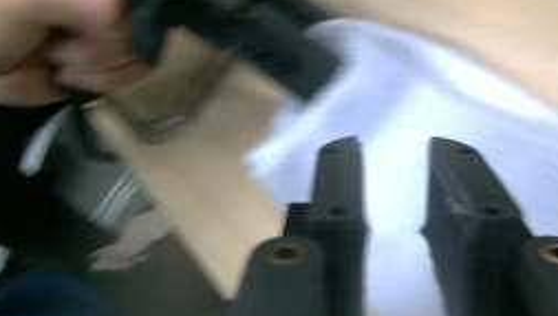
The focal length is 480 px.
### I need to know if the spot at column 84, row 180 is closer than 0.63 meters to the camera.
No.

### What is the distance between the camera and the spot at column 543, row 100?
Approximately 0.149 meters.

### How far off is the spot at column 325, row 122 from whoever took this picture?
Approximately 0.182 meters.

